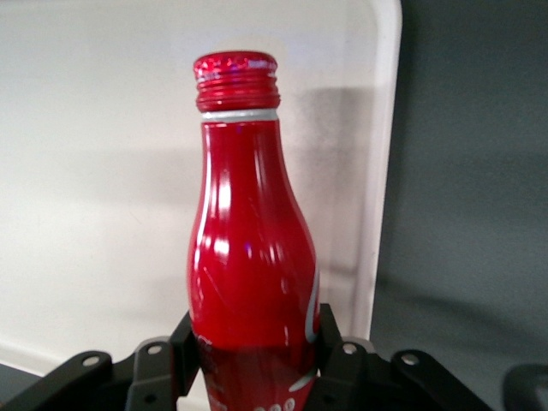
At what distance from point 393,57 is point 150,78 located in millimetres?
133

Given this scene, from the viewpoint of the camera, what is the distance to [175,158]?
0.638 ft

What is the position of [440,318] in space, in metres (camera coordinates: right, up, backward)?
(0.085, -0.058, -0.171)

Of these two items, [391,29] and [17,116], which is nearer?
[391,29]

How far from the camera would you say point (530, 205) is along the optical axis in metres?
0.148

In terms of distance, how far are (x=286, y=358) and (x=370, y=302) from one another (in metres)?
0.076

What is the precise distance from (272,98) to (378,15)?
82 mm

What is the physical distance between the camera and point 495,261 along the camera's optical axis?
0.156m

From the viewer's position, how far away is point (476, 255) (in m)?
0.158

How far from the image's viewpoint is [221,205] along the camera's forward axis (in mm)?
110

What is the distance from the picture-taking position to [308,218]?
0.590 ft

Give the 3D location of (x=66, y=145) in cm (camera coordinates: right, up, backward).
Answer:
(-14.1, 4.1, -21.8)

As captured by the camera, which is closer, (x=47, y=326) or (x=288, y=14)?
(x=288, y=14)

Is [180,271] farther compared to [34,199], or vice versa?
[34,199]

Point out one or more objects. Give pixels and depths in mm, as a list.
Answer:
- bottle (250, 258): 109 mm

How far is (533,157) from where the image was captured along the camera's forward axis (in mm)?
144

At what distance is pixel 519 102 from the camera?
142 millimetres

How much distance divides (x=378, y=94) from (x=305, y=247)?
88 mm
